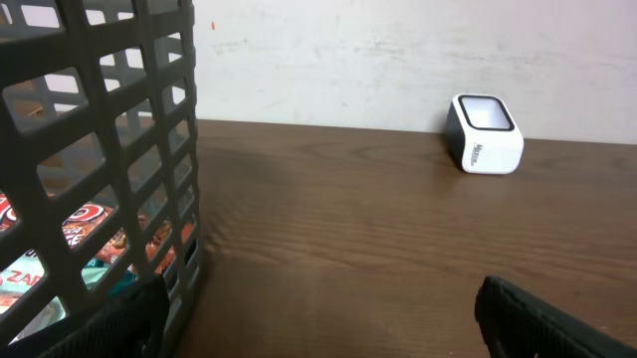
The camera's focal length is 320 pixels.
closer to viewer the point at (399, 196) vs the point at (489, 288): point at (489, 288)
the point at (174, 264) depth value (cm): 22
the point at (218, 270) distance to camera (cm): 30
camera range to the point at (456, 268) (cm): 32
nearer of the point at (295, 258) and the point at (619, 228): point at (295, 258)
